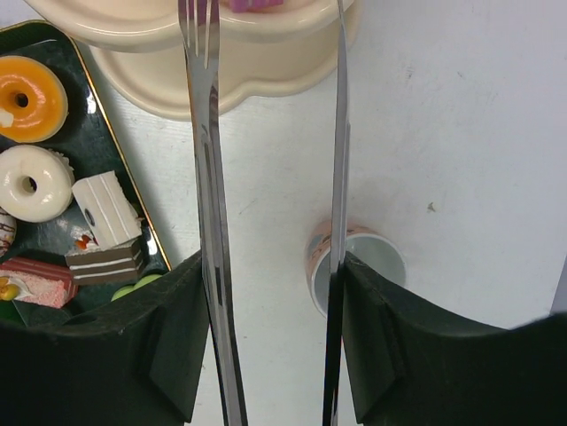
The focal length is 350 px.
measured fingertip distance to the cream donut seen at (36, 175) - 0.268 meters.
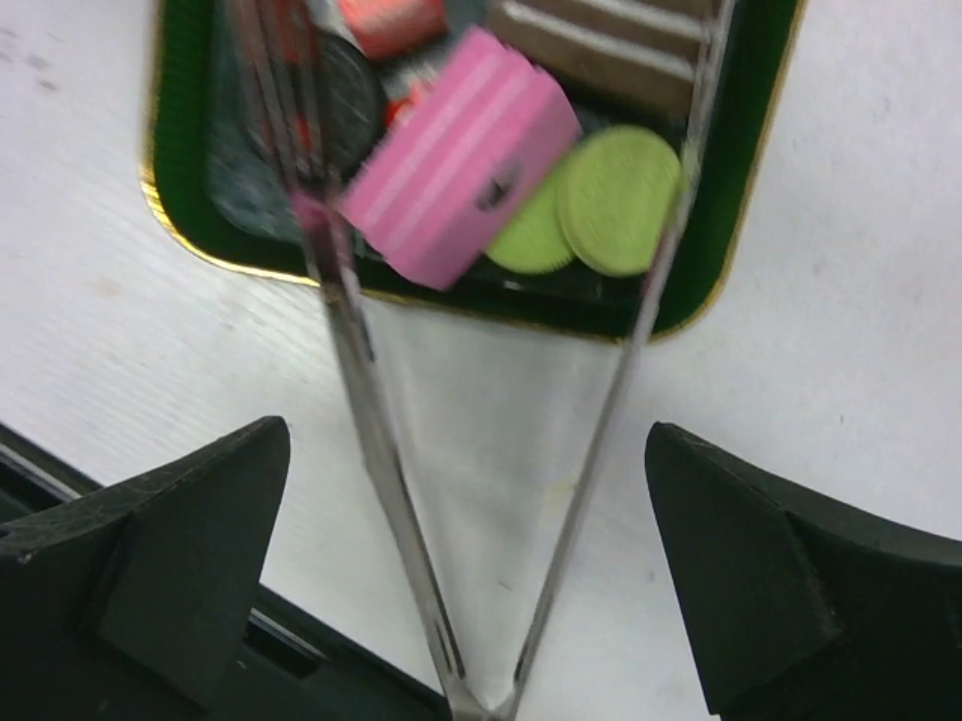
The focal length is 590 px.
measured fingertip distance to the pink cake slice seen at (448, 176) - 0.069 meters.
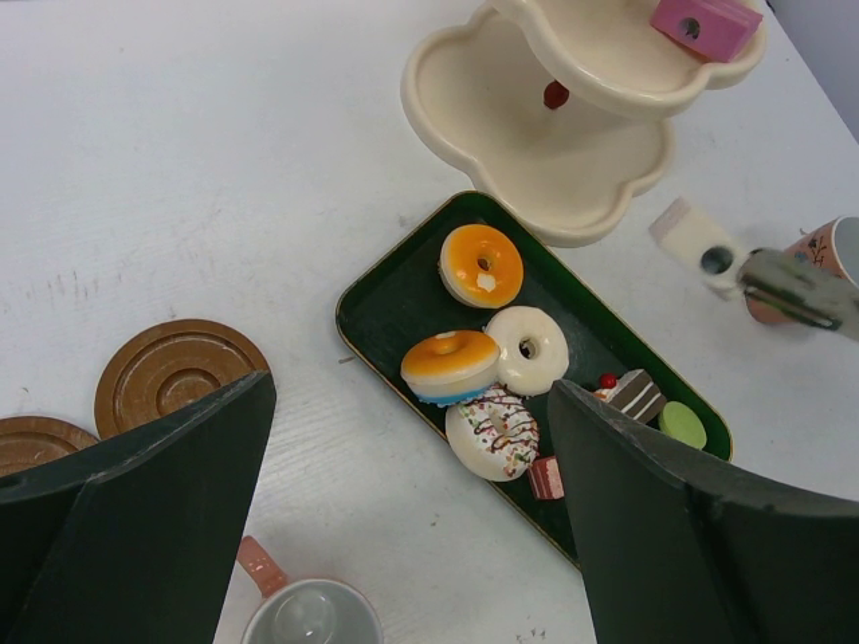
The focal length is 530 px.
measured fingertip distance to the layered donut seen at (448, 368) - 0.195 meters.
